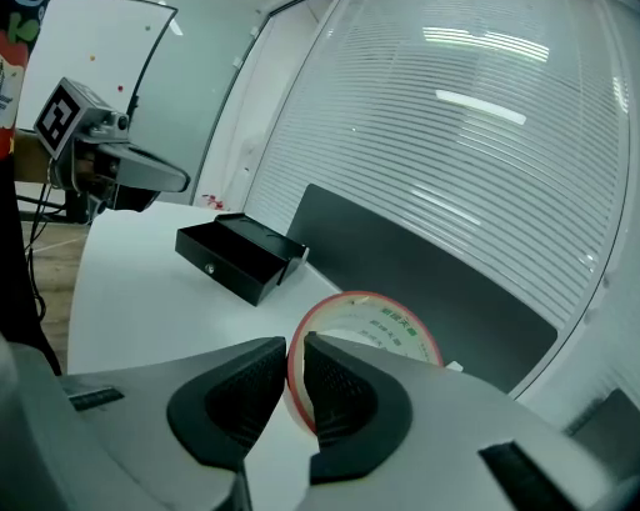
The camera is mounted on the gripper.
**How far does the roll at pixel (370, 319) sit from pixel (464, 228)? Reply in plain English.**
Straight-line distance, pixel (464, 228) to the roll at pixel (370, 319): 412 millimetres.

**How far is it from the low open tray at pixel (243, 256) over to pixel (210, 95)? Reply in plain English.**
The distance separating the low open tray at pixel (243, 256) and pixel (210, 95) is roughly 1552 millimetres.

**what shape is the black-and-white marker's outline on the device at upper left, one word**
Square

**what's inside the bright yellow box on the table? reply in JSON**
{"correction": "the box on the table is black, not yellow", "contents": "nothing visible, it looks empty"}

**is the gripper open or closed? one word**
Open

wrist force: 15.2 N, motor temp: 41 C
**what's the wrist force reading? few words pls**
15.2 N

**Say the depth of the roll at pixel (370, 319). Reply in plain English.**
The camera sees the roll at pixel (370, 319) at a depth of 137 millimetres.

